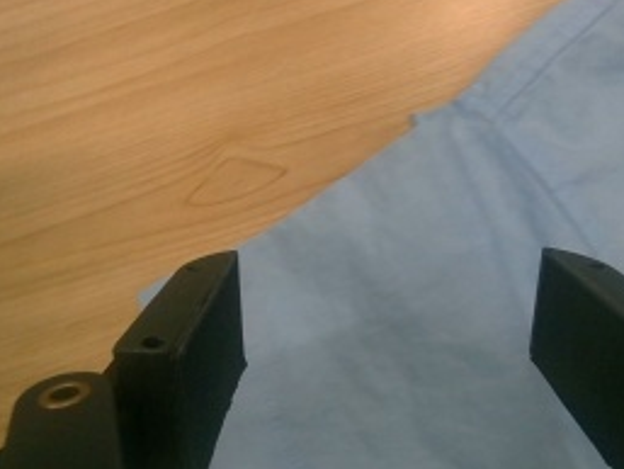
The estimated depth of the spot at pixel [477, 253] from the camera is 14 cm.
Looking through the camera, the spot at pixel [472, 91] is about 17 cm away.
Along the optical axis, the spot at pixel [406, 23] lies beyond the spot at pixel [319, 270] by 4 cm.
